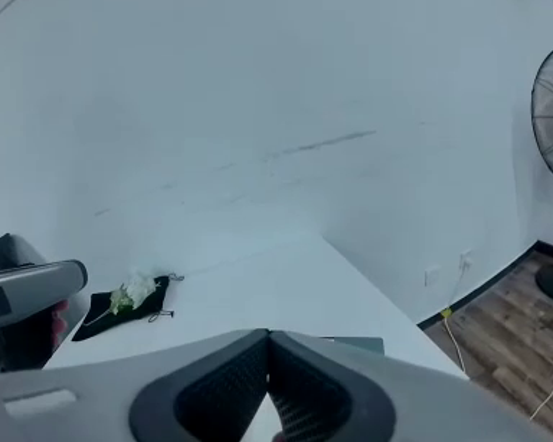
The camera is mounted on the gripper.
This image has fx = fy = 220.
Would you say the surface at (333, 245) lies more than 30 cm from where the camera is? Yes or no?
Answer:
Yes
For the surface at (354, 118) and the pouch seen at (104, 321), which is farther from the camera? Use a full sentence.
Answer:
In this photo, of the surface at (354, 118) and the pouch seen at (104, 321), the more distant one is the surface at (354, 118).
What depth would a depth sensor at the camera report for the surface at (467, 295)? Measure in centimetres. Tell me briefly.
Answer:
The depth of the surface at (467, 295) is 103.2 cm.
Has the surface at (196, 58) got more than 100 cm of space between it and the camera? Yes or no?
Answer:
No
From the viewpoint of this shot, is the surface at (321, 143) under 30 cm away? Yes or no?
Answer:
No
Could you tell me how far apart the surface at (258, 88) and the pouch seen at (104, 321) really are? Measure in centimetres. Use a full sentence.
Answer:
The actual distance between the surface at (258, 88) and the pouch seen at (104, 321) is close to 85.7 cm.
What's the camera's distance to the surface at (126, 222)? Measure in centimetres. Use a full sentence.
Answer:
The camera is separated from the surface at (126, 222) by 64.3 cm.
